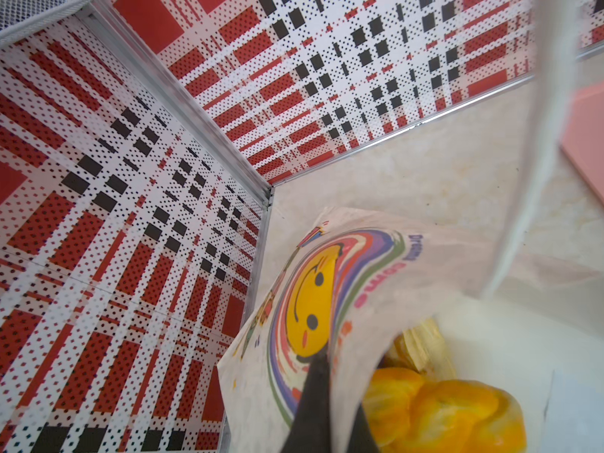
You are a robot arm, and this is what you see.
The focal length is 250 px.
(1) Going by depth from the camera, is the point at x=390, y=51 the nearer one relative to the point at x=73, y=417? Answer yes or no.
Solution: No
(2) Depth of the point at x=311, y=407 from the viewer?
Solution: 7.0 centimeters
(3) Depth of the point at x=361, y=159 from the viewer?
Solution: 50.5 centimeters
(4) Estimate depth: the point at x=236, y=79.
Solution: 47.9 centimeters
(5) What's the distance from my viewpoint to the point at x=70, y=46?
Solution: 37.5 centimeters
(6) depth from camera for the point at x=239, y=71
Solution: 46.8 centimeters
